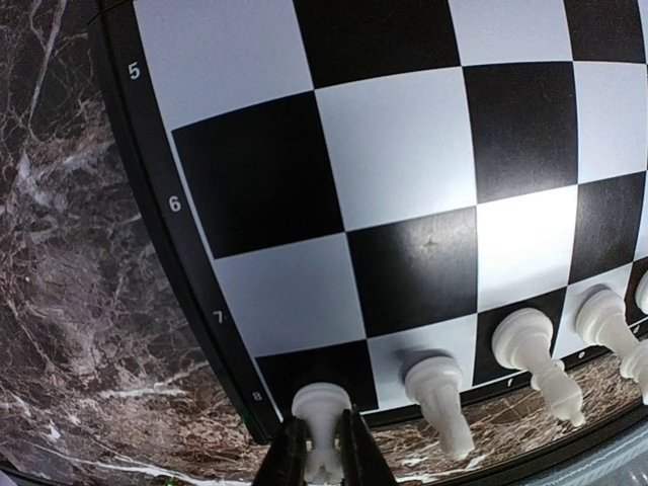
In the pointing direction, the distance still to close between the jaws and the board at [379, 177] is 0.9 centimetres.
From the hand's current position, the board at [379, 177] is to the right.
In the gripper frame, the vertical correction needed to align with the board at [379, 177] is 7.0 centimetres up.
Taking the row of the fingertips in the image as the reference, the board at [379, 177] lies above it.
